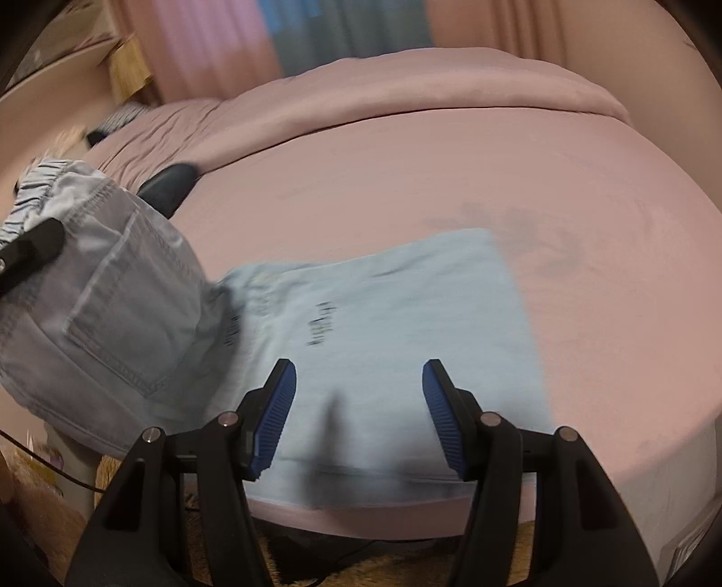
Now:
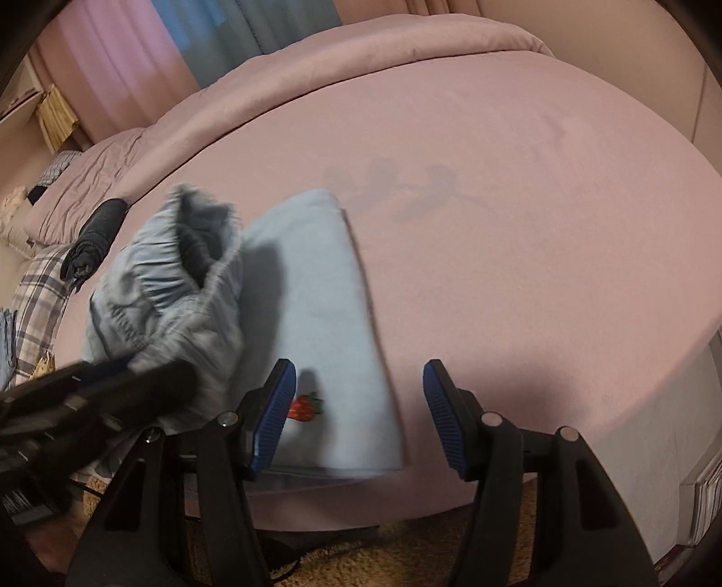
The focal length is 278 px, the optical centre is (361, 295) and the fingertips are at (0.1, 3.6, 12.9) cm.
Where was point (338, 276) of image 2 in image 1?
[503, 314]
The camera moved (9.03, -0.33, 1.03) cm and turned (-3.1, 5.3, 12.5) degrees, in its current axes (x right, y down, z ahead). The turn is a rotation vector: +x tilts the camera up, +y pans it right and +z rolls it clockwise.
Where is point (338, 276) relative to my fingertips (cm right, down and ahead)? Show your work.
In image 1: (503, 314)
Lens distortion: too large to triangulate
Estimated depth: about 16.1 cm
Right of the camera = (x - centre x) * depth / focal length = (338 - 361) * 16.1 / 278 = -1.3 cm
Down from the camera = (y - centre y) * depth / focal length = (276 - 295) * 16.1 / 278 = -1.1 cm
Offset = (right, down, depth) - fingertips = (-1.3, -1.1, 16.1) - (0.1, 3.6, 12.9) = (-1.4, -4.7, 3.2) cm
Would closing now pinch that exact spot? no
